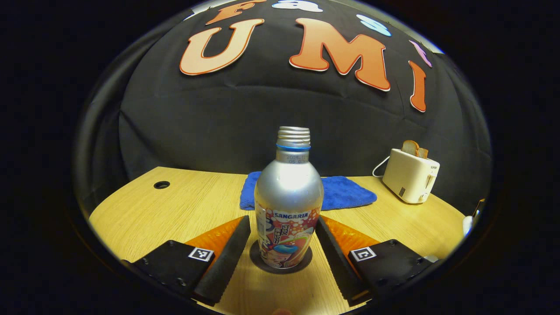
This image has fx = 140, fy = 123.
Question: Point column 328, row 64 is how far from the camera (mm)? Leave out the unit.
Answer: 292

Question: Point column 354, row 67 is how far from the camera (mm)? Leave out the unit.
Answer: 291

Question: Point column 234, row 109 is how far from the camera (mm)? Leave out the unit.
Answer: 350

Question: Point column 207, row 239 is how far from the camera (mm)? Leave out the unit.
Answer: 91

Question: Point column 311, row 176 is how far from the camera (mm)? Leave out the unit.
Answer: 104

